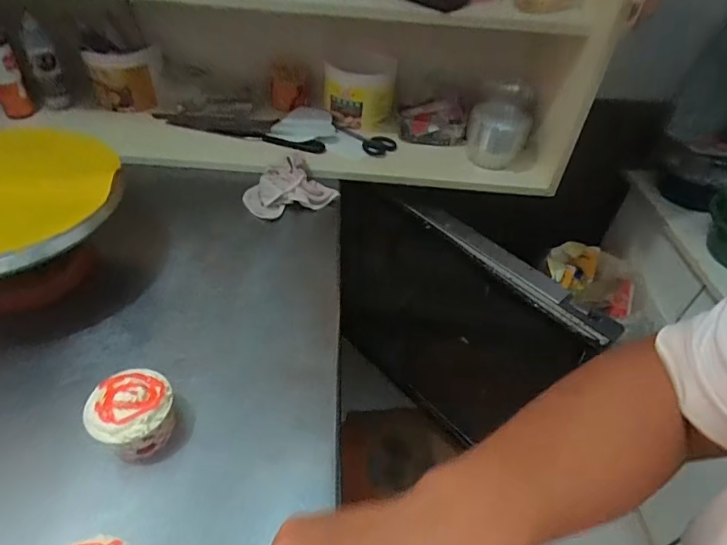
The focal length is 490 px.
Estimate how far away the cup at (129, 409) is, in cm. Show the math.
Endpoints: (131, 369), (131, 462)
Real size ≈ 9.6 cm
Size in the image = 462 - 369 = 93 px
Distance = focal length · real size / size in the image = 490 · 9.6 / 93 = 50.6 cm
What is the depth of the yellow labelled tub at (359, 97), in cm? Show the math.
Endpoints: (365, 54), (365, 130)
Real size ≈ 15.7 cm
Size in the image = 130 - 54 = 76 px
Distance = focal length · real size / size in the image = 490 · 15.7 / 76 = 101.2 cm
